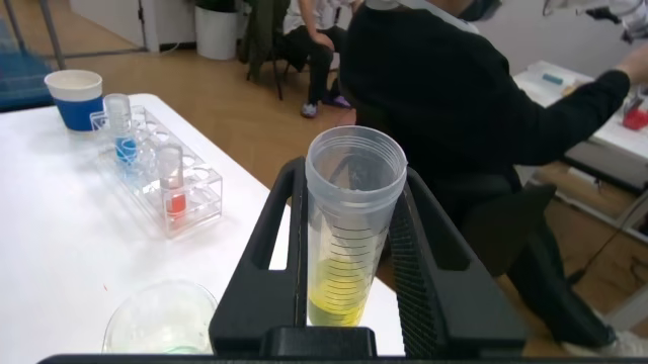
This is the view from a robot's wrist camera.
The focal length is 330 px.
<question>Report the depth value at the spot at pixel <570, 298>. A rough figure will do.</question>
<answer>About 108 cm.</answer>
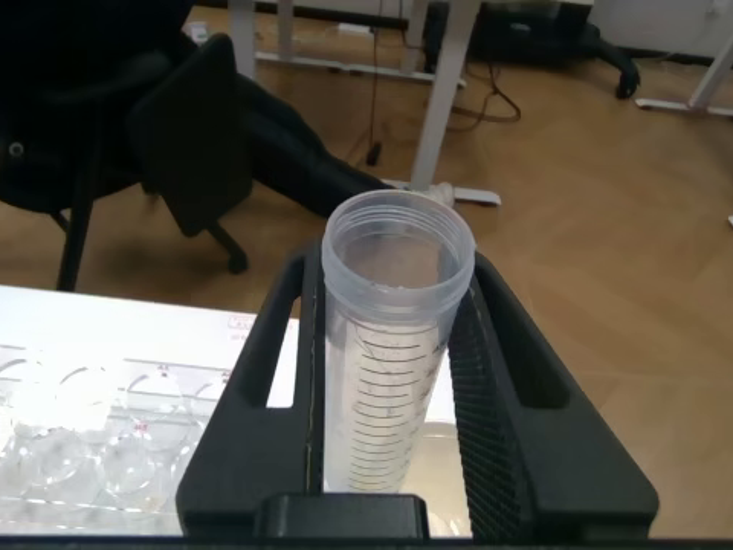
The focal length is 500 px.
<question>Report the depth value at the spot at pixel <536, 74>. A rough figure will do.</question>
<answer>About 263 cm.</answer>
